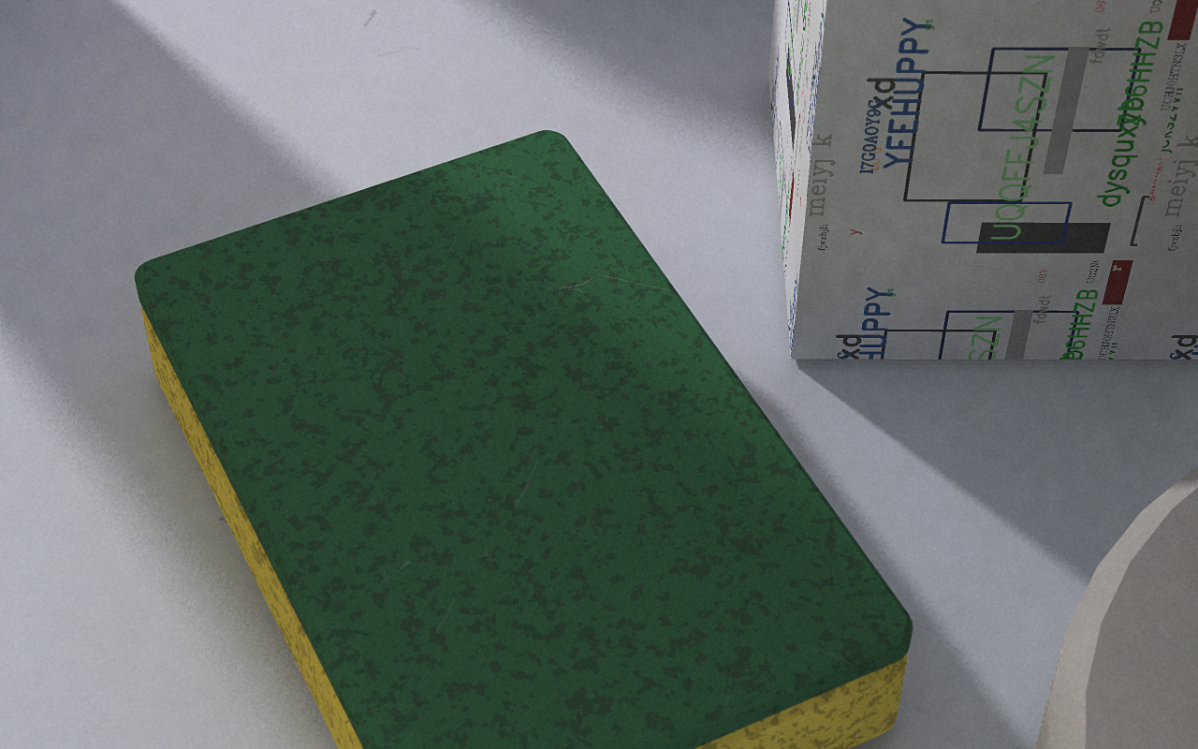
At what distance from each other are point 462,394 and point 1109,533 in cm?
10.1

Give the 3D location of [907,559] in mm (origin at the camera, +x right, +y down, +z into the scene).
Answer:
(47, 28, 343)

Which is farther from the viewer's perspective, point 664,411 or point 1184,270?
point 1184,270

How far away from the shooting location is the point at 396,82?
0.415 metres

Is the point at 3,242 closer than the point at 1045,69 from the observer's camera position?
No

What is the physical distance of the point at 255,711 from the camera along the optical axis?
0.324 m

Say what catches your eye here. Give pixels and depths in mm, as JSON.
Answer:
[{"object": "sponge", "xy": [513, 477], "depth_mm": 321}]

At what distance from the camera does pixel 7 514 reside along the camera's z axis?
1.141 ft

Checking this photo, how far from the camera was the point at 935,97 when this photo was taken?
327 mm

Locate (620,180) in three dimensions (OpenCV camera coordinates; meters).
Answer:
(0.004, -0.034, 0.398)

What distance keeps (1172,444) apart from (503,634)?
0.119m

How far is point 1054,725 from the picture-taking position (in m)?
0.286

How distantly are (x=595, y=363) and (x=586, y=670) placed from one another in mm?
55

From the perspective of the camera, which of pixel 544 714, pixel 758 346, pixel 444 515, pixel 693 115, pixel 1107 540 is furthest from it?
pixel 693 115

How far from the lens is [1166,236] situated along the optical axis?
0.348 metres

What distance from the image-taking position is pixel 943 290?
357 mm

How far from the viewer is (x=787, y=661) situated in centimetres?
30.0

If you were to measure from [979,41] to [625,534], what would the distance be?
0.085 meters
